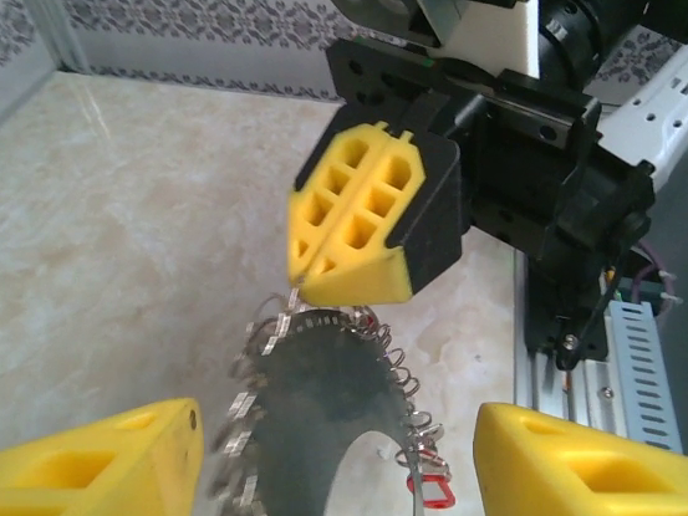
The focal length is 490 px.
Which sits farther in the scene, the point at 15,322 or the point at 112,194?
the point at 112,194

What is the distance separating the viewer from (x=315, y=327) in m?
0.17

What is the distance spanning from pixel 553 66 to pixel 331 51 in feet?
0.28

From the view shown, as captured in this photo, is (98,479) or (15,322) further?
(15,322)

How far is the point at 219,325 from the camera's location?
470 mm

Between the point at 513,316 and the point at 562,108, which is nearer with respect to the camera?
the point at 562,108

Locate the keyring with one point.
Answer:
(306,417)

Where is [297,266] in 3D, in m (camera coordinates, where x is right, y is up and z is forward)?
(-0.016, -0.003, 0.169)

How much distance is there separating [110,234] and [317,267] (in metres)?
0.46

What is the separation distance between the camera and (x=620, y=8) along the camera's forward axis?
0.20 metres

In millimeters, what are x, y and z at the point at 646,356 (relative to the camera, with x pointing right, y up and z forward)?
(273, -89, 445)

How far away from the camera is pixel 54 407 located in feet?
1.38

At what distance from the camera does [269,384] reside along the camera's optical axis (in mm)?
145

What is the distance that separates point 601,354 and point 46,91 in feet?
2.68

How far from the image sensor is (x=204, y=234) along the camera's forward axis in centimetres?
54.3

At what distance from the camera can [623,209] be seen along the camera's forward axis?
1.239 feet

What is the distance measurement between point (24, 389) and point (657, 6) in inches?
20.85

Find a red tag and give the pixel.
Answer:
(431, 489)

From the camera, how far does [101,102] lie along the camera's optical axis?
27.83 inches
